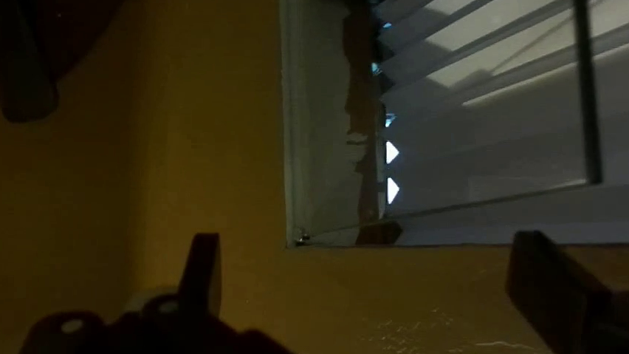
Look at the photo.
point (592,140) distance from point (81,30) (m)	2.17
camera range to point (592,140) (m)	0.41
depth reading for point (98,10) (m)	2.18
nearer the camera, point (63,346) or point (81,30)	point (63,346)
measured distance point (10,330) to point (5,226) (m)	0.40
camera range to point (301,15) (m)	0.61
